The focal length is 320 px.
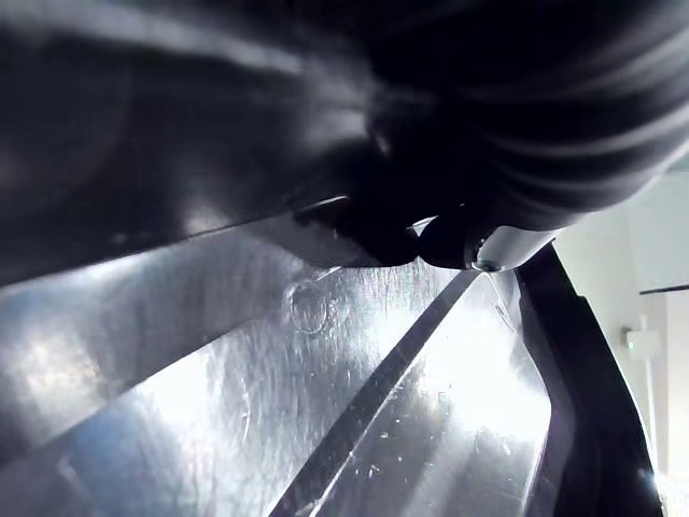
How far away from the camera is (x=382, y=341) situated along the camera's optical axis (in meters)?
0.104

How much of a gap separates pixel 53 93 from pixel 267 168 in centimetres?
4.1

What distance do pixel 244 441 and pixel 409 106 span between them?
0.076m

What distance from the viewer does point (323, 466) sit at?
8.0 cm

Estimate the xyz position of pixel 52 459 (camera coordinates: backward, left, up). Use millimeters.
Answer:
(-45, 42, -26)

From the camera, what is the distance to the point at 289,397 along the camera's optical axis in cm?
7.3

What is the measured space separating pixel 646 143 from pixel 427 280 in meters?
0.090

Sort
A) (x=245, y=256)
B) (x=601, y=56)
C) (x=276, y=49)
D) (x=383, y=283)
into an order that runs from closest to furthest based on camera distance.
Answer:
1. (x=601, y=56)
2. (x=276, y=49)
3. (x=245, y=256)
4. (x=383, y=283)

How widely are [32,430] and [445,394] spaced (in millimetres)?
111

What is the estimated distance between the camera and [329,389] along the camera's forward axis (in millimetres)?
84

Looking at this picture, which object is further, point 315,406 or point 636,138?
point 315,406

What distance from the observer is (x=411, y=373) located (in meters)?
0.110

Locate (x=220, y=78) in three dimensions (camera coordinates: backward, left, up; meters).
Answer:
(-0.066, 0.026, 0.039)

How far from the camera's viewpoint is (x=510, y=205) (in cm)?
7.1

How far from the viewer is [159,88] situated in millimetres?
61

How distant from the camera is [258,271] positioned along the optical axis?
78 mm

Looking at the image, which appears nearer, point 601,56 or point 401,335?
point 601,56

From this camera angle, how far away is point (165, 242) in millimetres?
69

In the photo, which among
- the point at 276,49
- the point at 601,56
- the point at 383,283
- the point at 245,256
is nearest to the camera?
the point at 601,56

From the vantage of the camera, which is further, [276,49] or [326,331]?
[326,331]

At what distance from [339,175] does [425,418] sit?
84 mm

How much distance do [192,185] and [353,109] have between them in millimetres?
46

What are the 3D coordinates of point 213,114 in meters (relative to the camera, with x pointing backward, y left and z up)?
(-0.069, 0.029, 0.033)
